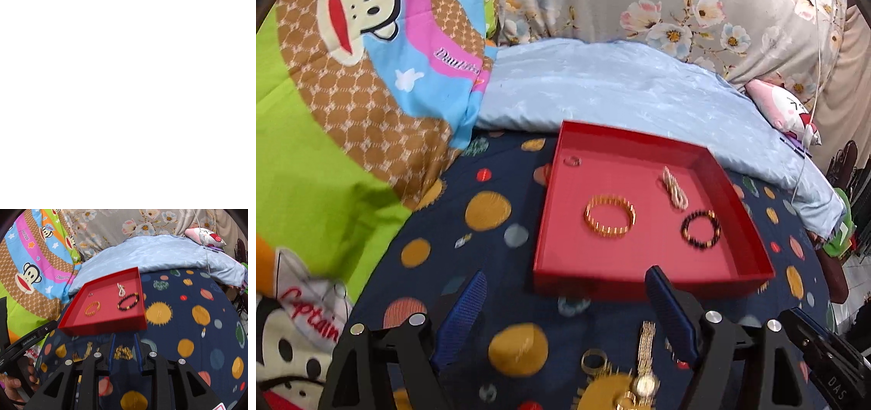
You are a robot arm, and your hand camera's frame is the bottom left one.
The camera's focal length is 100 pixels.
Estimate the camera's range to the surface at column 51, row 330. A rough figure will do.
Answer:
6 inches
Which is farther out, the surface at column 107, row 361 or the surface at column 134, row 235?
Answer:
the surface at column 134, row 235
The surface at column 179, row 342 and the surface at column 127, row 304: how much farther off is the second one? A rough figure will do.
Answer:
5 inches
